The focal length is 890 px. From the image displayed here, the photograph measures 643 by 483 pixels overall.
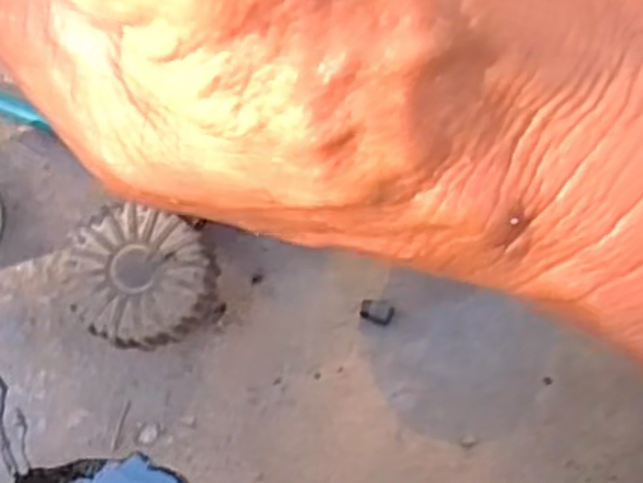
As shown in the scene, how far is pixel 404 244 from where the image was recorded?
0.128m

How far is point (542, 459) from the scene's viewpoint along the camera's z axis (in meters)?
0.423

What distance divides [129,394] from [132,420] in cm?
1.3

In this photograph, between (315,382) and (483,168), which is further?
(315,382)

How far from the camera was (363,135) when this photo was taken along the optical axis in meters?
0.103

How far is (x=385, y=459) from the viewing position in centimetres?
43.0

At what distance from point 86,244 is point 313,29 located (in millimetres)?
346

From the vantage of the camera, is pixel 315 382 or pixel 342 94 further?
pixel 315 382

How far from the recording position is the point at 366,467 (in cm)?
43.2

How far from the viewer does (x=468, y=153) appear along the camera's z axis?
4.40 inches

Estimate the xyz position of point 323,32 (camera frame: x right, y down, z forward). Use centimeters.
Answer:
(0.0, -2.2, 9.2)

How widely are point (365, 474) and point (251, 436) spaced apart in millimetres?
60

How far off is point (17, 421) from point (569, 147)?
1.295ft

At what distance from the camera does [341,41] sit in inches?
3.68

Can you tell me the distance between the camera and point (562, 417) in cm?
42.7

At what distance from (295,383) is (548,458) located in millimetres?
127

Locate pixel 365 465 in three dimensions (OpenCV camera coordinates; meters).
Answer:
(0.022, 0.110, 0.432)

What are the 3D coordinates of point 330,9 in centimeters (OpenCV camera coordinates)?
(0.1, -2.3, 9.0)

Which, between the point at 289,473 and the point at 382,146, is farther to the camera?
the point at 289,473

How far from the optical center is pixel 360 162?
0.106 meters

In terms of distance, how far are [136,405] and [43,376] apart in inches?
1.99
